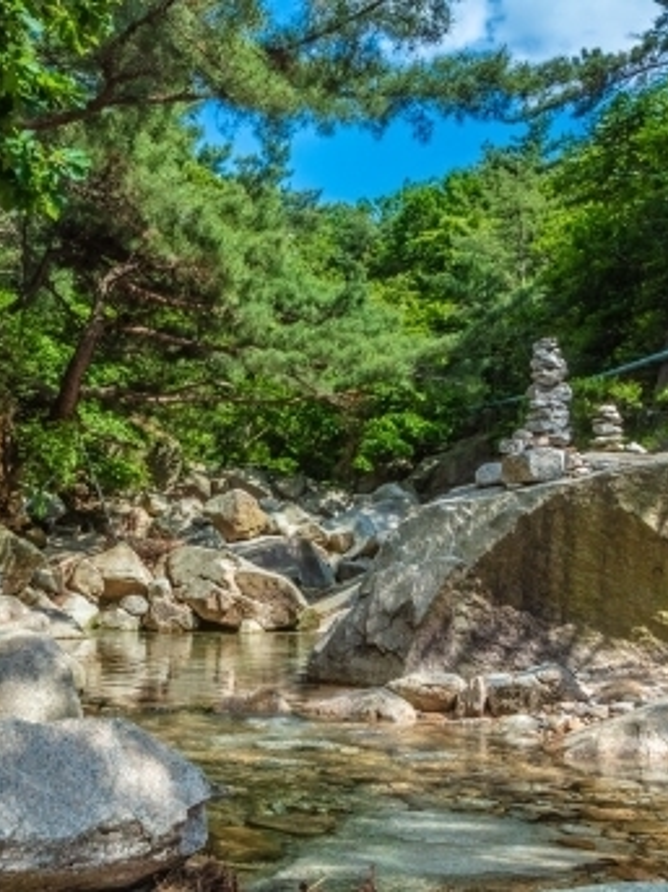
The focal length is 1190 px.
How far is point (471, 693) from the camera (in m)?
7.121
